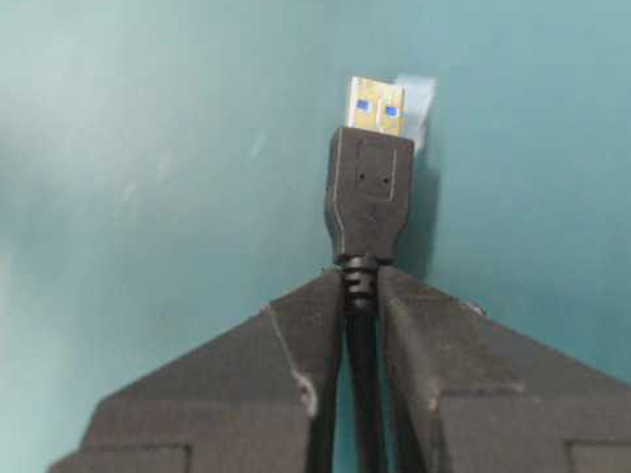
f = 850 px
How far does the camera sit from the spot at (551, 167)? 7 in
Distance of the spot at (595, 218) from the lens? 7 in
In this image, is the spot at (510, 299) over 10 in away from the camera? nope
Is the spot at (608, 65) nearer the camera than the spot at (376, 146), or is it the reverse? the spot at (376, 146)
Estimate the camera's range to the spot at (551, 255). 7 in
